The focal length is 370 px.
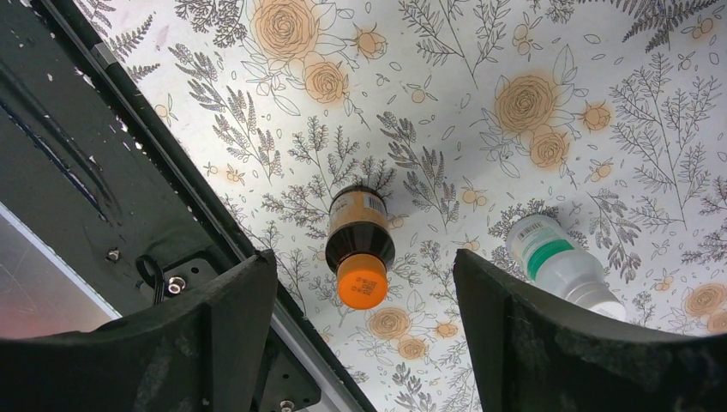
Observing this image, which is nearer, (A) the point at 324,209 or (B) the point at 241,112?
(B) the point at 241,112

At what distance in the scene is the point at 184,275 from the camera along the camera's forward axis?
30.6 centimetres

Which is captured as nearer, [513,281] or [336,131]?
[513,281]

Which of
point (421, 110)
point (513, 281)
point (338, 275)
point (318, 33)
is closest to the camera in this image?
point (513, 281)

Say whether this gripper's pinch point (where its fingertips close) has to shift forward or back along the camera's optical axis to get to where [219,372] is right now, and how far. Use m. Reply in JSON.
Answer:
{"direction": "back", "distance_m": 0.058}

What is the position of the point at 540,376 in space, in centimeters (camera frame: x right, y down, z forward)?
(3.5, 3.4, 7.5)

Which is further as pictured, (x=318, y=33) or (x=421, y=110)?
(x=421, y=110)

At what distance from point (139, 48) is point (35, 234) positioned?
17.5 centimetres

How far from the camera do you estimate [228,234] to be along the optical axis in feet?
1.004

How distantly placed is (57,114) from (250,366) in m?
0.250

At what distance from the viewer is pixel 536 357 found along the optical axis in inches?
3.02

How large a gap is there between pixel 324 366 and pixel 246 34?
304mm

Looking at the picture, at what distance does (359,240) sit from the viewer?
0.729 feet

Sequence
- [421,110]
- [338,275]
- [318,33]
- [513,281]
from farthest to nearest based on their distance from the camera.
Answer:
[421,110] → [318,33] → [338,275] → [513,281]

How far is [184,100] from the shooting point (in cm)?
25.2

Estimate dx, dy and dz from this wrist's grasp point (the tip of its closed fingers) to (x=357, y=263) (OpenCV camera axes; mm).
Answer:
(-5, 12, 57)

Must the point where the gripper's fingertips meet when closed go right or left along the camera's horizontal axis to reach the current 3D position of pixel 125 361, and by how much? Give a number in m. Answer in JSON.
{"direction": "left", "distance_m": 0.037}

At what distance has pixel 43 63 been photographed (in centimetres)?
23.7

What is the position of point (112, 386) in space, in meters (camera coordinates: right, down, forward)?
(-0.038, 0.027, 0.055)

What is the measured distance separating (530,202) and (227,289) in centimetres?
26.3

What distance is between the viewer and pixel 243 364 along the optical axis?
10.9 centimetres

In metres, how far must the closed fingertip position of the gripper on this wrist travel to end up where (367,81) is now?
0.148

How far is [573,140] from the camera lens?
0.276 m

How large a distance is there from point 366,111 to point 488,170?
10.4cm

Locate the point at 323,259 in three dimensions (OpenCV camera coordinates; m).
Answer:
(-0.037, 0.042, 0.314)

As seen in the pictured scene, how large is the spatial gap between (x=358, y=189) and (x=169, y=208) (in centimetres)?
14.7

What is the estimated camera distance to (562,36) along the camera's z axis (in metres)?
0.244
